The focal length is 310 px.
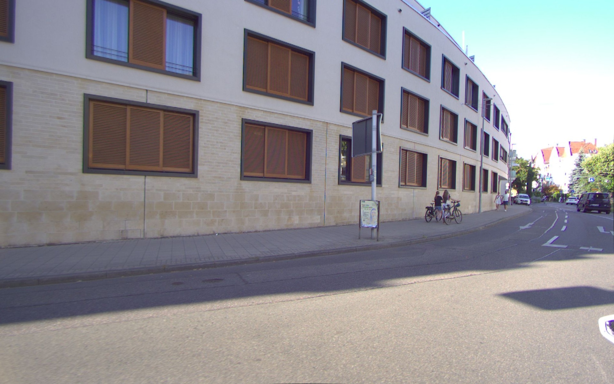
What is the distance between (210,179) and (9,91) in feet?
17.4

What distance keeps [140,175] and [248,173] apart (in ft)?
11.2

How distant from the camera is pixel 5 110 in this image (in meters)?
7.75

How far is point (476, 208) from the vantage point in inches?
988

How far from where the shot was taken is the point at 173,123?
32.8 feet

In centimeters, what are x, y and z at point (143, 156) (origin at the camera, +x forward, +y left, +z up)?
(946, 499, 110)

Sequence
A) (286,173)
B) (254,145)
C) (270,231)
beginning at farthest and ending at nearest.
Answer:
(286,173) → (254,145) → (270,231)

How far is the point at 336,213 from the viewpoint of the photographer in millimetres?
13688

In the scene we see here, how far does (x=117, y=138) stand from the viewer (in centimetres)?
917

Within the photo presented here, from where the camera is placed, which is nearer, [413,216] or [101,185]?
[101,185]

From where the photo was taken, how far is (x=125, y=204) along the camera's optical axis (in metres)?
9.12

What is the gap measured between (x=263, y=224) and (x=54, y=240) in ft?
19.7

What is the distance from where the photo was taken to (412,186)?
17.6 metres

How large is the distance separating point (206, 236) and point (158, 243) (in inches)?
55.4

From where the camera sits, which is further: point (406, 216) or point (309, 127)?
point (406, 216)

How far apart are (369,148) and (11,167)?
388 inches

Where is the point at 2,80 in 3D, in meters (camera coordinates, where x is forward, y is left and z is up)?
(7.69, 7.50, 2.67)

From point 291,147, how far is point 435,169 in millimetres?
11007

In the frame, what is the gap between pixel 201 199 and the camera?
10288mm

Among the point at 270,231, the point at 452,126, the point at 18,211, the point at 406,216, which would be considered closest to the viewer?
the point at 18,211

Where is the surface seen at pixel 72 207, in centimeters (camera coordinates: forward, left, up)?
(844, 636, -33)

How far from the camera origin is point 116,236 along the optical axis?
887cm

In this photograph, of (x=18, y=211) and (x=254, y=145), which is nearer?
(x=18, y=211)
